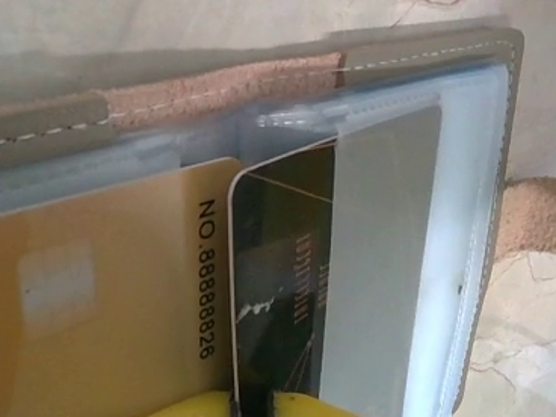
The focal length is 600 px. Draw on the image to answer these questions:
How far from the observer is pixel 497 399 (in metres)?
0.201

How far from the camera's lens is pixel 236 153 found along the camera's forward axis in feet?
0.270

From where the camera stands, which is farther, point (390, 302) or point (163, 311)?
point (390, 302)

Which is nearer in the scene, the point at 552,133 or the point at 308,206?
the point at 308,206

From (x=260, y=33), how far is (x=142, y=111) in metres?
0.022

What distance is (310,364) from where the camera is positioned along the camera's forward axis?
0.326 feet

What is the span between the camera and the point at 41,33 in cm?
6.6

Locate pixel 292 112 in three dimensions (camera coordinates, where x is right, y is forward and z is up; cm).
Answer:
(0.2, 8.8, 1.4)

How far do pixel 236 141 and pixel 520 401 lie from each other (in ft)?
0.592

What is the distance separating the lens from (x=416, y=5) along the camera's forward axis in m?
0.109

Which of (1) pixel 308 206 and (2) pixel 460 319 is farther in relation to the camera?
(2) pixel 460 319

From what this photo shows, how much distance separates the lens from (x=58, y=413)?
0.071 m

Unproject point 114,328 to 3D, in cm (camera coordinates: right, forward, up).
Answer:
(-2.0, 7.3, -1.5)

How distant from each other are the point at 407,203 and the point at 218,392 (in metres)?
0.049

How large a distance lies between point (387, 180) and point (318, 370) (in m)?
0.035

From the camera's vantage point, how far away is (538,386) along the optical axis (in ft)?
0.736

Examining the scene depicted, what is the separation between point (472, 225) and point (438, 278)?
0.051ft

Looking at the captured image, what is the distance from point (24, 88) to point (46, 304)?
25mm

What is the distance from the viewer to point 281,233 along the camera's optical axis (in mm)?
84

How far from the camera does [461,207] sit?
0.427 ft

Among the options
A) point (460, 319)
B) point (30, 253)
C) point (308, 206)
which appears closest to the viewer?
point (30, 253)

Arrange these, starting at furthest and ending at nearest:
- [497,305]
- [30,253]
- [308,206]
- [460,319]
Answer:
[497,305] > [460,319] > [308,206] > [30,253]

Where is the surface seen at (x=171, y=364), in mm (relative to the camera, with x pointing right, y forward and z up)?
(-15, 80, -21)
